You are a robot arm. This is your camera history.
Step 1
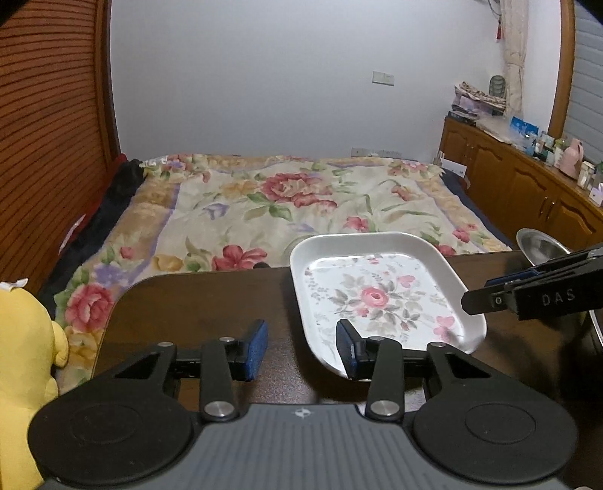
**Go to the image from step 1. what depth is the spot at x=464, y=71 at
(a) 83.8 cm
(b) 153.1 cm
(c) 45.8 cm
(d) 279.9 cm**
(b) 153.1 cm

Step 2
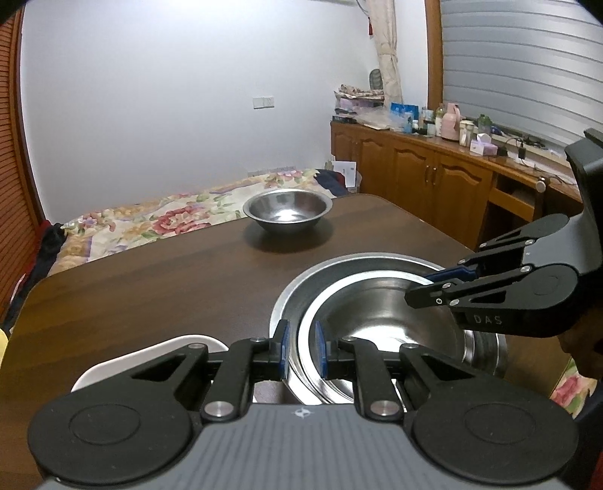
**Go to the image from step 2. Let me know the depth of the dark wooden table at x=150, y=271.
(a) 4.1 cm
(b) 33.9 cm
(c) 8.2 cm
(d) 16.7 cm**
(b) 33.9 cm

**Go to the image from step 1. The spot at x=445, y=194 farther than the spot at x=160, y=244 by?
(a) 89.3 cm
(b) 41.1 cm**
(b) 41.1 cm

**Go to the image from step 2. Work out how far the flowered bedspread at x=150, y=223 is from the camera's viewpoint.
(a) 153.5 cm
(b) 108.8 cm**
(b) 108.8 cm

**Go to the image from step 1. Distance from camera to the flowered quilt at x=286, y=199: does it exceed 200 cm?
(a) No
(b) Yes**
(a) No

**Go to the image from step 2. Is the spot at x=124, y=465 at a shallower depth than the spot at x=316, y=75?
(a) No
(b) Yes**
(b) Yes

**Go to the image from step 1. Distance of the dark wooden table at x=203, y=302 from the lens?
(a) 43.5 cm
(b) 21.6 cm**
(b) 21.6 cm

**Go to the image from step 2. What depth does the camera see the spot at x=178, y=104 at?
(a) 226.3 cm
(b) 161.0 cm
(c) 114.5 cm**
(b) 161.0 cm

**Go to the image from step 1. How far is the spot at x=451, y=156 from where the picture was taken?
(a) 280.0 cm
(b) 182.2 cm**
(b) 182.2 cm

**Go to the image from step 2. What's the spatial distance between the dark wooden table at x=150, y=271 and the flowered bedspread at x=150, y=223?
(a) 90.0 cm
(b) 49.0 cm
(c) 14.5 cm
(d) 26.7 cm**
(a) 90.0 cm

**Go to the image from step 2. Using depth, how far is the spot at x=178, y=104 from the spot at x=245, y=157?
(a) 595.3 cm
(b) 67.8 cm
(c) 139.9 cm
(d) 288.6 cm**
(b) 67.8 cm

